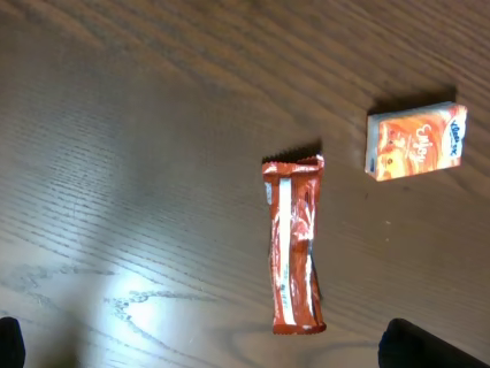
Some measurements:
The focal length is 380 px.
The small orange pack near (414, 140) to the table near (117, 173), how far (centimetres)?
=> About 24.3 centimetres
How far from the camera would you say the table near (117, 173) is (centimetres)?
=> About 31.4 centimetres
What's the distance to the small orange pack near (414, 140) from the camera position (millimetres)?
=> About 298 millimetres
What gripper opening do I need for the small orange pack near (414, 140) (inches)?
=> About 2.1 inches
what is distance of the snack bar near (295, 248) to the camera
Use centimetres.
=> About 33.8 centimetres
